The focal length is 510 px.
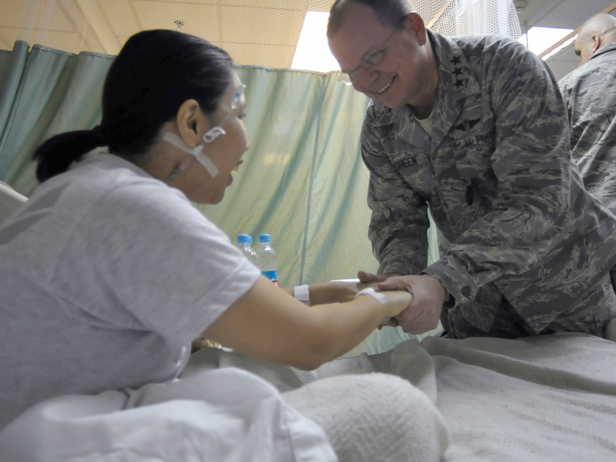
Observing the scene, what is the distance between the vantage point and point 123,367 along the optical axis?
30.1 inches

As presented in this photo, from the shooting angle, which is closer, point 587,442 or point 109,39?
point 587,442

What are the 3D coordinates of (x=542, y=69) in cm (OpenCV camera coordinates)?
(70, -48, 148)

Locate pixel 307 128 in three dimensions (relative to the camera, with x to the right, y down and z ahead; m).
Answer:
(0.00, -0.53, 2.58)

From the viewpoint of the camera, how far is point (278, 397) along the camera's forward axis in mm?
608

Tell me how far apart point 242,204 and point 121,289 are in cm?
179

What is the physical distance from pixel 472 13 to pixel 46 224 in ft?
8.14

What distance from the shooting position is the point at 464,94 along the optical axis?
157 cm

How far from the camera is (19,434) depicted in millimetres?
541

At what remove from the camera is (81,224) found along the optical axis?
71cm

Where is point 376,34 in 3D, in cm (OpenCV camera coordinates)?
(21, -60, 151)

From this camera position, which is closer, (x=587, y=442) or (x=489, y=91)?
(x=587, y=442)

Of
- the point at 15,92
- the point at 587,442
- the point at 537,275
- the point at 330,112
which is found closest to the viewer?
the point at 587,442

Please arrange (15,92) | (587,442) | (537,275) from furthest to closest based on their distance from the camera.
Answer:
(15,92)
(537,275)
(587,442)

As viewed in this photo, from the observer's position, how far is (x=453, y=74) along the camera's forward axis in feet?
5.22

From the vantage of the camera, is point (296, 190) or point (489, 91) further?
point (296, 190)

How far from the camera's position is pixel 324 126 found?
102 inches

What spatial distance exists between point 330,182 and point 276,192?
284 mm

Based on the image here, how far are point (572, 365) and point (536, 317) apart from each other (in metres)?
0.25

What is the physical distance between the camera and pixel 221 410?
0.61 m

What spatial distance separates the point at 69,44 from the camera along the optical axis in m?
2.32

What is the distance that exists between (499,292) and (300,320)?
1.02m

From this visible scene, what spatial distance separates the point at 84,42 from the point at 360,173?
146 centimetres
